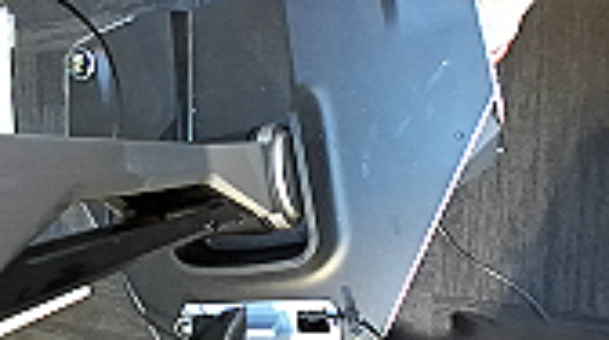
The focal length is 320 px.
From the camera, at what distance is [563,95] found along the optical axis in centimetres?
64.6

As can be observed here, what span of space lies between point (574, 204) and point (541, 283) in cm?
17.7

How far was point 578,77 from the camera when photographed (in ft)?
2.092

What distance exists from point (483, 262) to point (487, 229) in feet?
0.233

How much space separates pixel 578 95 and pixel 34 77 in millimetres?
1392

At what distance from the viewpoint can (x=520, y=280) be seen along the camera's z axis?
661mm

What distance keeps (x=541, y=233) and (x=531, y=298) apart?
5.45 inches

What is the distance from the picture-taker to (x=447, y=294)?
693 mm

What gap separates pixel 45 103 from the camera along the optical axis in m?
0.925

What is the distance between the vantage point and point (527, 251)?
0.661 meters

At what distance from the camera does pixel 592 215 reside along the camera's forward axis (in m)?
0.631

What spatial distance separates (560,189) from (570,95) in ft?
0.637

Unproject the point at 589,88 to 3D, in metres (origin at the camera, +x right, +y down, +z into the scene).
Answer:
(0.592, -0.171, 0.633)

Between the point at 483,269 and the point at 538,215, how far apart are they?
0.159 metres

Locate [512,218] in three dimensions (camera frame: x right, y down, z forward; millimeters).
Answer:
(462, 98, 669)

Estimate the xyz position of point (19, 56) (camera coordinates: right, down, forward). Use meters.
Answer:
(-0.841, -0.357, 0.956)

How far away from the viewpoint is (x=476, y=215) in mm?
686

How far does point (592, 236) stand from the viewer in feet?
2.066
